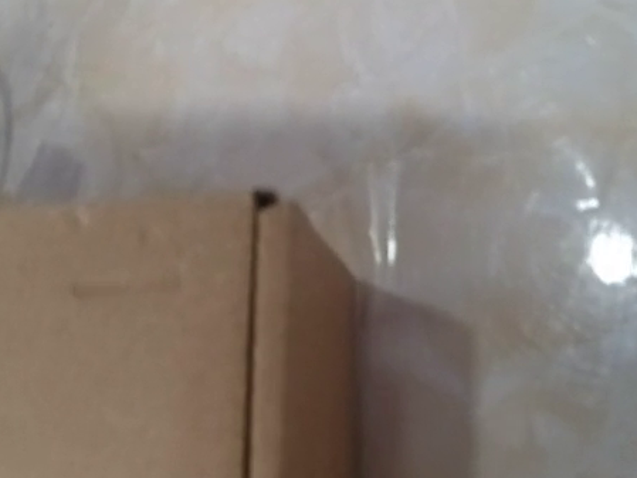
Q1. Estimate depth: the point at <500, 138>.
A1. It's roughly 15.5 centimetres from the lens.

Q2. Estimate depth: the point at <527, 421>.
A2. It's roughly 13.9 centimetres from the lens.

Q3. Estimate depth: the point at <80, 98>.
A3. It's roughly 23.9 centimetres from the lens.

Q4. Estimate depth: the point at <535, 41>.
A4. It's roughly 15.5 centimetres from the lens.

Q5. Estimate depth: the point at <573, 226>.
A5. It's roughly 14.2 centimetres from the lens.

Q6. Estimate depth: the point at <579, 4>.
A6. It's roughly 15.1 centimetres from the lens.

